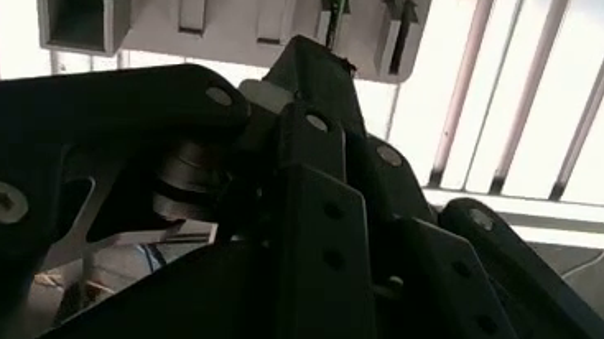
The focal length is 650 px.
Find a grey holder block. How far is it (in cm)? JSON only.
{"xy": [79, 18], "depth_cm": 34.7}
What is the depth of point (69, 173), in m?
0.094
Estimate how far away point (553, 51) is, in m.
0.368
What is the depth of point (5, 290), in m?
0.073
